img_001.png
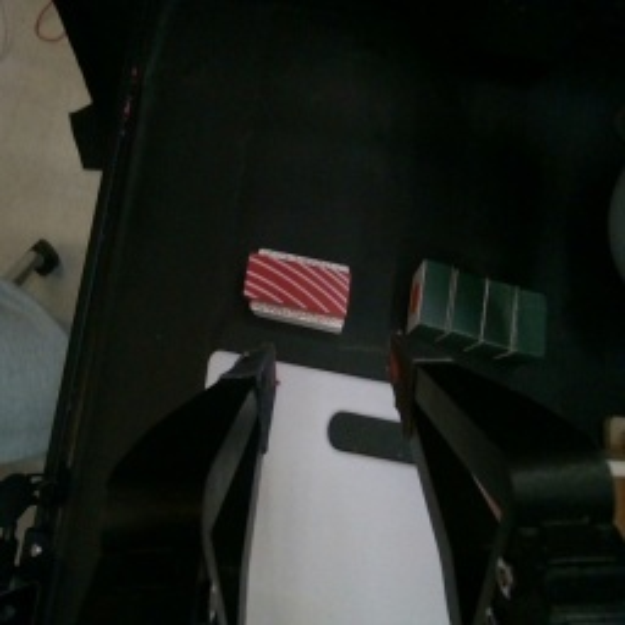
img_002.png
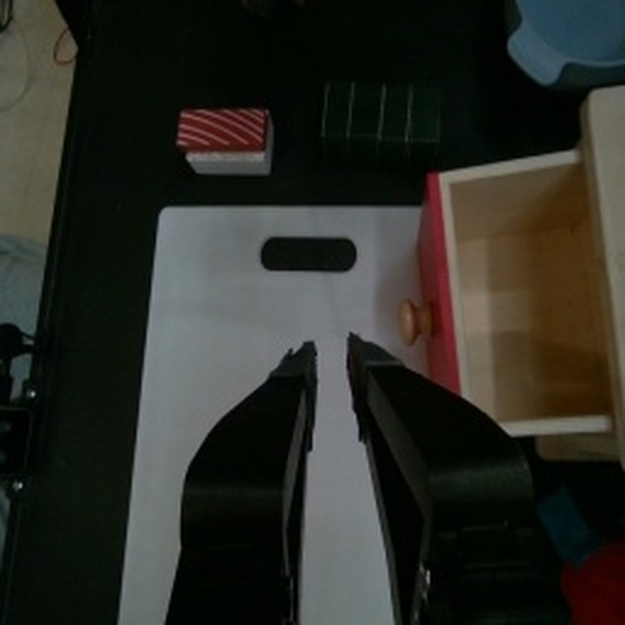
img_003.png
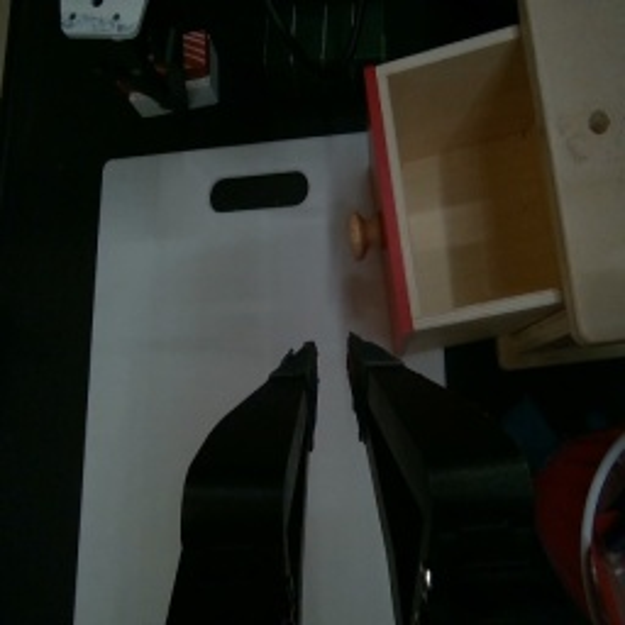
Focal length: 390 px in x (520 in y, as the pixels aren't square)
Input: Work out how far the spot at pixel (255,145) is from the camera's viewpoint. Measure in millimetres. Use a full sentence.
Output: Looking through the camera, the spot at pixel (255,145) is about 316 mm away.
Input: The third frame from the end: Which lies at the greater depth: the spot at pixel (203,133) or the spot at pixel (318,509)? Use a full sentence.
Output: In terms of distance to the camera, between the spot at pixel (203,133) and the spot at pixel (318,509) the larger belongs to the spot at pixel (203,133).
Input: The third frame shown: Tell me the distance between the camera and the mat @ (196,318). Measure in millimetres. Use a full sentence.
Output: From the lens, the mat @ (196,318) is about 296 mm away.
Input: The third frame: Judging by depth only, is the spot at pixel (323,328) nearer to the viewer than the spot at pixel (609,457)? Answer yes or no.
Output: No
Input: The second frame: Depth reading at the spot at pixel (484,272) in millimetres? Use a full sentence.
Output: The camera sees the spot at pixel (484,272) at a depth of 295 mm.
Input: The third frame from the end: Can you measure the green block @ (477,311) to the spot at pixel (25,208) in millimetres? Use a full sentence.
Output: Taking depth into account, the green block @ (477,311) and the spot at pixel (25,208) are 1225 mm apart.
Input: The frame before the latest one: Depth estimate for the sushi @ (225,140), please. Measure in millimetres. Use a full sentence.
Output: Measured from the camera, the sushi @ (225,140) is 318 mm away.
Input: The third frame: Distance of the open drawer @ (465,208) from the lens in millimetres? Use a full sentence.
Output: Along the camera's viewing axis, the open drawer @ (465,208) is 283 mm out.
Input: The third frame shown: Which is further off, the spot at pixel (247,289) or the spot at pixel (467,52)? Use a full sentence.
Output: Ranking the spot at pixel (247,289) and the spot at pixel (467,52) by depth, the farther comes out as the spot at pixel (247,289).
